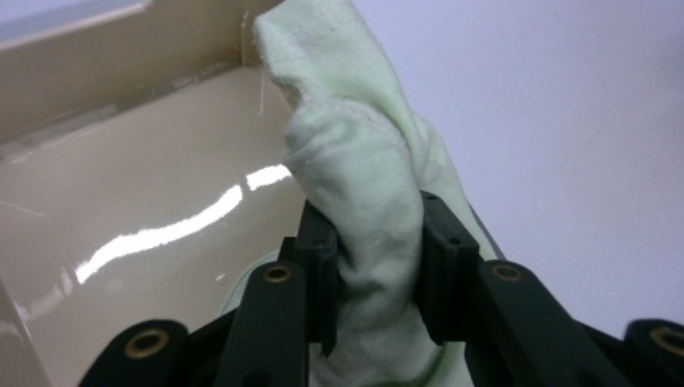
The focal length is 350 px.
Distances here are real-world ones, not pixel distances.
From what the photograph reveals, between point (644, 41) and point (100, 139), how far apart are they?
46.2cm

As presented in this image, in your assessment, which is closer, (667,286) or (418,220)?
(418,220)

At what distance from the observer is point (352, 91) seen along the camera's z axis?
9.4 centimetres

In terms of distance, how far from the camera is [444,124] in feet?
0.855

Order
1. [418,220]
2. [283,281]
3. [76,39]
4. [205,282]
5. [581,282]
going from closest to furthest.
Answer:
[283,281] → [418,220] → [76,39] → [205,282] → [581,282]

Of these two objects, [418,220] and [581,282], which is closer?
[418,220]

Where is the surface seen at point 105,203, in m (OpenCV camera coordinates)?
(-0.138, 0.006, 0.203)

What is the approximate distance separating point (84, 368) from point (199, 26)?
0.195m

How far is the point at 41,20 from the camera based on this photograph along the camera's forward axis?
0.220 m

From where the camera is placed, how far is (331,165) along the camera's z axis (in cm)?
8.5

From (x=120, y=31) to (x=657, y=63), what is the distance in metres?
0.434

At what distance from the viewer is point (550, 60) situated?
0.299m

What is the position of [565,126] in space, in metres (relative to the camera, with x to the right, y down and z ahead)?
(0.182, -0.055, 0.284)

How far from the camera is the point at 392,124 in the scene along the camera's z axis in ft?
0.316

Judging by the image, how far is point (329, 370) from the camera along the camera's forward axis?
0.337 feet

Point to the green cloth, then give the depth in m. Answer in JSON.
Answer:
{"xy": [363, 176], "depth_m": 0.086}

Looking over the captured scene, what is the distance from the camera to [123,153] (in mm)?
212

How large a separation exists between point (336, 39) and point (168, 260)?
169mm
